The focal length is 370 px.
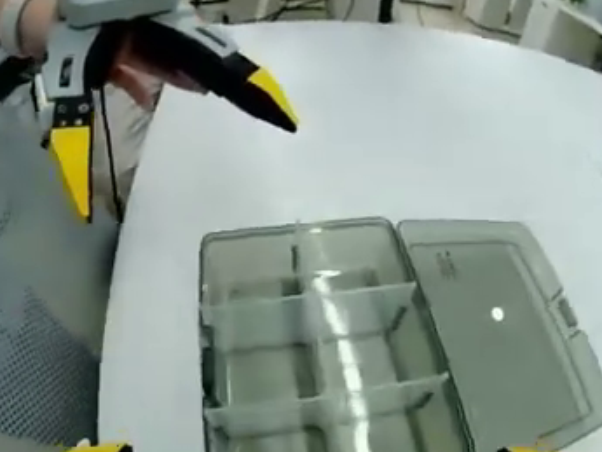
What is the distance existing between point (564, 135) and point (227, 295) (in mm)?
508

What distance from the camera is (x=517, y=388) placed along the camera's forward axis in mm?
167

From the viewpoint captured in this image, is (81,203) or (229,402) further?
(229,402)

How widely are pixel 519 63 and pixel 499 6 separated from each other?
4085 millimetres

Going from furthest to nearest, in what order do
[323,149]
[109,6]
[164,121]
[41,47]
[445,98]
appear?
[445,98] → [164,121] → [323,149] → [41,47] → [109,6]

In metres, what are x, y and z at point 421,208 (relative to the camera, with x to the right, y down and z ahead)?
(0.101, -0.017, 0.300)

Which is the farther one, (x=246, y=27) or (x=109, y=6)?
(x=246, y=27)

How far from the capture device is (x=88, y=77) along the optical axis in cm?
17.2

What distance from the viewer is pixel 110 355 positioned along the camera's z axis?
0.207m

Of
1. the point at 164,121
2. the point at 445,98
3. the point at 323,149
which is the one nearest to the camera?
the point at 323,149

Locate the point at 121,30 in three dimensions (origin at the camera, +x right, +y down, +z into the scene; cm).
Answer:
(-11.8, -13.5, 20.1)

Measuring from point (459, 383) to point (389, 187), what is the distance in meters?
0.188

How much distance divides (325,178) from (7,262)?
26.4cm

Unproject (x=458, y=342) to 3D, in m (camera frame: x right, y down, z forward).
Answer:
(0.088, 0.063, 0.186)

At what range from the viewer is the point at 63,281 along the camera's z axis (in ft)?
0.772

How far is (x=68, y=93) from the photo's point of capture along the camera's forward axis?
15.7cm

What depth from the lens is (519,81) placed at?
554 millimetres

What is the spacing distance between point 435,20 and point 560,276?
168.84 inches

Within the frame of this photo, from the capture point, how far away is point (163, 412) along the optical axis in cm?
18.3

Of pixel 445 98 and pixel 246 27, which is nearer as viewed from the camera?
pixel 445 98

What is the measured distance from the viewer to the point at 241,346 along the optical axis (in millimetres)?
211

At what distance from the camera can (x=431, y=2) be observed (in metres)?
3.912

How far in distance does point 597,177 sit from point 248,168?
433 millimetres
